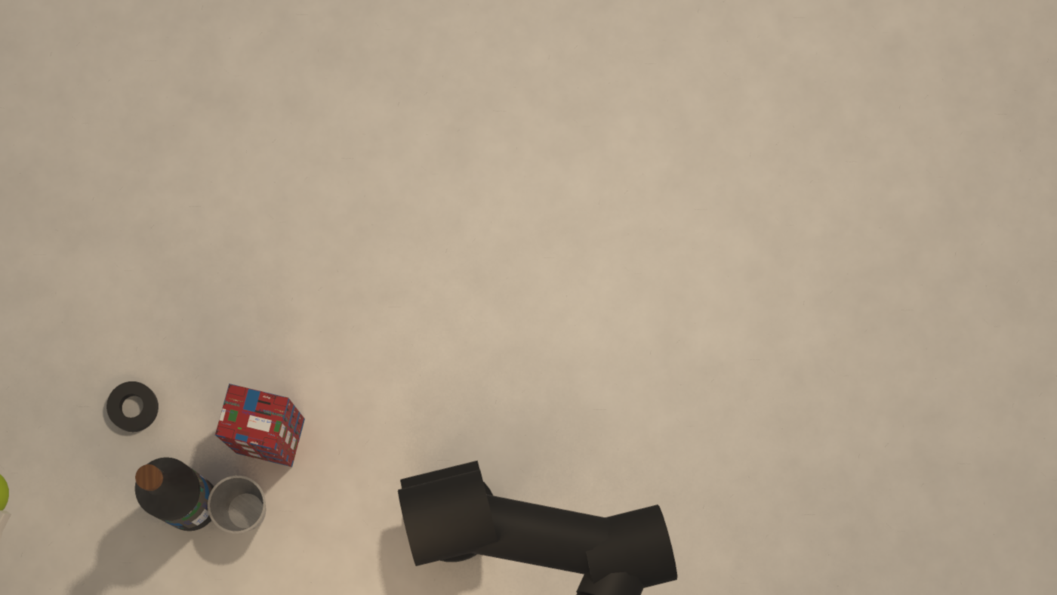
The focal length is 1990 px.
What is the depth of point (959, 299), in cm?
271.7
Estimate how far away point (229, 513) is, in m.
2.655
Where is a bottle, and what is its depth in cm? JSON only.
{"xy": [174, 493], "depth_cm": 244.1}
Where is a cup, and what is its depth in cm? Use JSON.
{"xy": [237, 504], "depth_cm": 265.8}
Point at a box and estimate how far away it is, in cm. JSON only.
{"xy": [260, 425], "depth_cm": 249.4}
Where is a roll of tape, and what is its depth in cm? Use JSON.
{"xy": [121, 397], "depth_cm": 267.2}
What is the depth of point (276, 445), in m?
2.498
